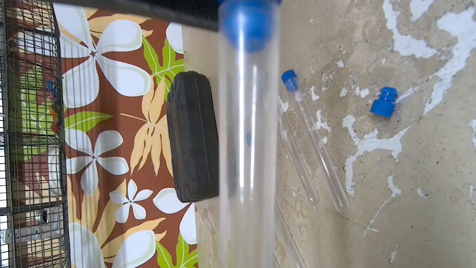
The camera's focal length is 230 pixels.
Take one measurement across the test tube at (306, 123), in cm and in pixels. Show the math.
Actual size ≈ 16.2 cm
Edge pixels: (285, 72), (344, 212)
Size in the image = sqrt((344 - 285)^2 + (212 - 72)^2) = 152 px
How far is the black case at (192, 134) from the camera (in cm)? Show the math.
Actual size ≈ 24.0 cm
Edge pixels: (186, 72), (200, 200)
Size in the image = sqrt((200 - 186)^2 + (200 - 72)^2) = 129 px
Depth = focal length * actual size / size in the image = 230 * 24.0 / 129 = 42.8 cm
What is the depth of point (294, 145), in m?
0.290
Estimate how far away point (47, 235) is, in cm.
46.6
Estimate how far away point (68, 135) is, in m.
0.524
